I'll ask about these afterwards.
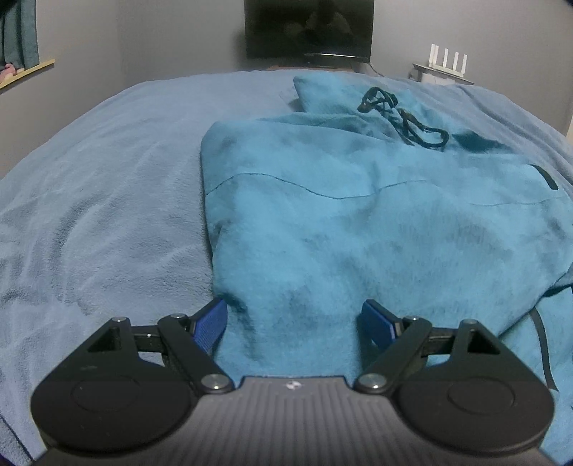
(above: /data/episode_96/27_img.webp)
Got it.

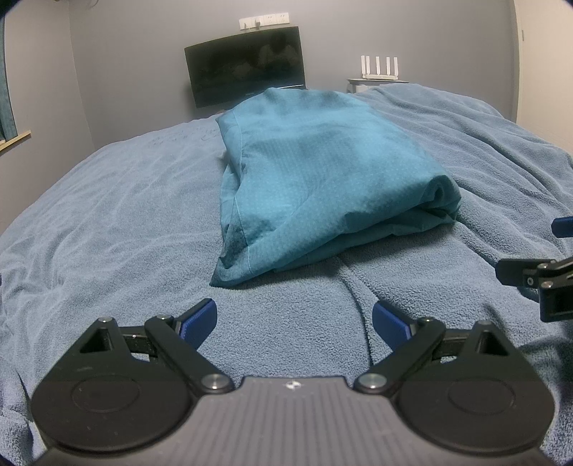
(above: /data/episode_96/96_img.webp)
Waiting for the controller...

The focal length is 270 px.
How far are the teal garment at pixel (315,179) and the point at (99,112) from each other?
2740 millimeters

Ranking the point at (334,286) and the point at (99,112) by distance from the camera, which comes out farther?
the point at (99,112)

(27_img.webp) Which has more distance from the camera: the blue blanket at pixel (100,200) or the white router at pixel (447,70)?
the white router

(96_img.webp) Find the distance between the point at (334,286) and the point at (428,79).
2209 millimeters

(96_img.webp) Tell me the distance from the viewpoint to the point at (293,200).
288 millimeters

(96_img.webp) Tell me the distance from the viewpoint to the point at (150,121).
1989 millimeters

